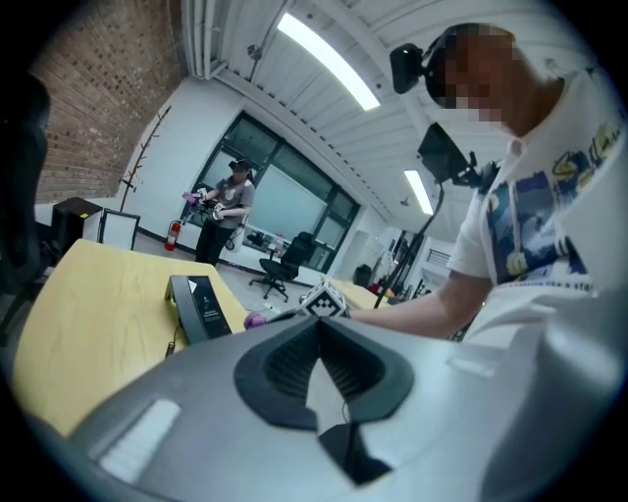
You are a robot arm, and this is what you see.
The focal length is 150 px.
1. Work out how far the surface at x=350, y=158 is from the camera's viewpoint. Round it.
2.5 m
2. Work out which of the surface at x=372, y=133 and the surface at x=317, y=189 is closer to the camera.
the surface at x=372, y=133
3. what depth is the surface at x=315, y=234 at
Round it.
3.3 m
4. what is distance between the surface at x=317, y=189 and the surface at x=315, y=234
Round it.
1.0 m
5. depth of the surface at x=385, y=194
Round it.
3.1 m
